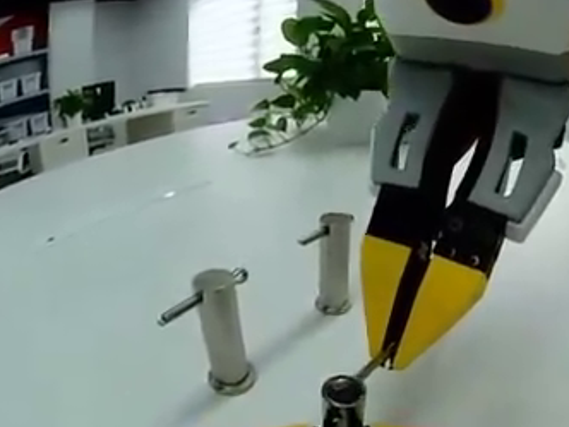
**Question:** Distance, point (369, 105) to the upright metal pin at (343, 412)? Report lengths in meters.
**Answer:** distance from point (369, 105) to the upright metal pin at (343, 412) is roughly 0.732m

**Question:** Say the depth of the upright metal pin at (343, 412). Report lengths in meters.
**Answer:** The camera sees the upright metal pin at (343, 412) at a depth of 0.097m.

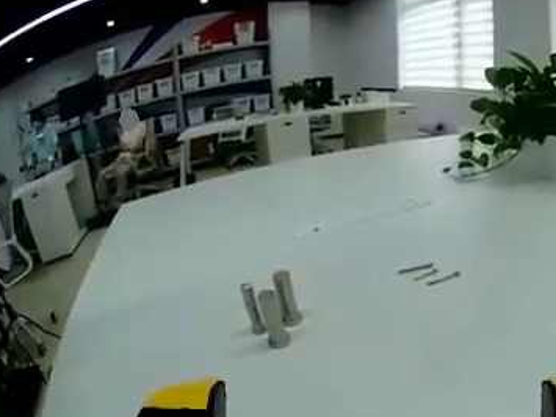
**Question:** Distance, point (202, 93) to point (146, 104)? Report lengths in meters.
**Answer:** distance from point (202, 93) to point (146, 104) is roughly 0.912m

**Question:** Say the depth of point (121, 165). Report lengths in meters.
**Answer:** The camera sees point (121, 165) at a depth of 3.828m.

